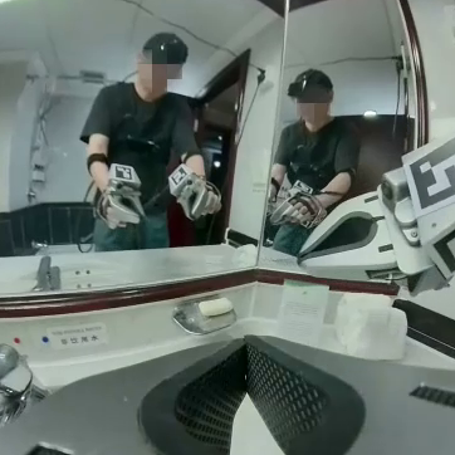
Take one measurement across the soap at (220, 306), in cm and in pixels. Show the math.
Physical size ≈ 6.1 cm
Opposite edges: (200, 310), (233, 305)
Size in the image = √((233 - 200)² + (310 - 305)²) = 33 px
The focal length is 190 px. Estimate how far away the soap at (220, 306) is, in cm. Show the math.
Distance from the camera = focal length · physical size / size in the image = 190 · 6.1 / 33 = 35.1 cm
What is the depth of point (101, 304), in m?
0.246
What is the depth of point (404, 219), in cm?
12.5
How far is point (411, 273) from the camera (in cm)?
11.6
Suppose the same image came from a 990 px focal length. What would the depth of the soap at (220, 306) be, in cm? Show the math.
Distance from the camera = focal length · physical size / size in the image = 990 · 6.1 / 33 = 183.0 cm
